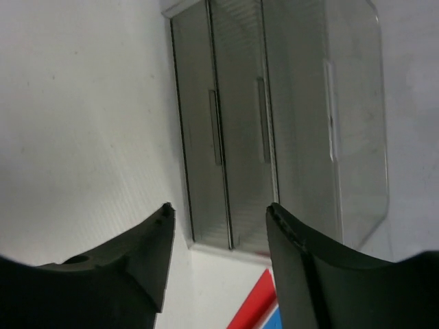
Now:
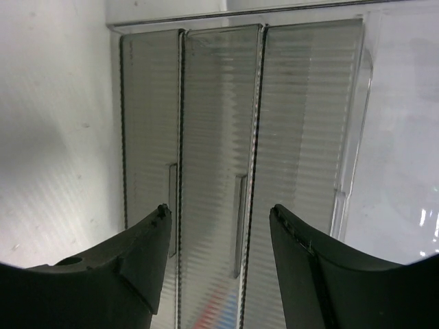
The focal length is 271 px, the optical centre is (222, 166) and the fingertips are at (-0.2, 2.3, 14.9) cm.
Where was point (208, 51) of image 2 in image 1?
[225, 7]
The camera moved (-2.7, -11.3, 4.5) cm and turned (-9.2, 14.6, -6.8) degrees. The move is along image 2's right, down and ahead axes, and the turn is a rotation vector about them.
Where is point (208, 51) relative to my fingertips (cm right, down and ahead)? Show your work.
Same point in image 1: (225, 7)
Lens distortion: small
Corrected for the turn = (225, 7) rotated by (9.2, -14.6, 6.8) degrees = (176, -66)
Parallax in y = -66 − 51 = -117 px
Pixels from centre = -66 − 166 = -232 px
Depth = (focal length × move down − pixels from centre × move ahead) / parallax = (271 × (-11.3) − (-232) × 4.5) / (-117) = (-3062.3 − (-1044)) / (-117) = -2018.3 / (-117) = 17.3 cm
Right of the camera = (x − centre x) × depth / focal length = (208 − 222) × 17.3 / 271 = -0.9 cm
Down from the camera = (y − centre y) × depth / focal length = (51 − 166) × 17.3 / 271 = -7.3 cm
From the fingertips = (right, down, depth) − fingertips = (-0.9, -7.3, 17.3) − (-0.2, 2.3, 14.9) = (-0.7, -9.6, 2.4) cm
Between the fingers? no
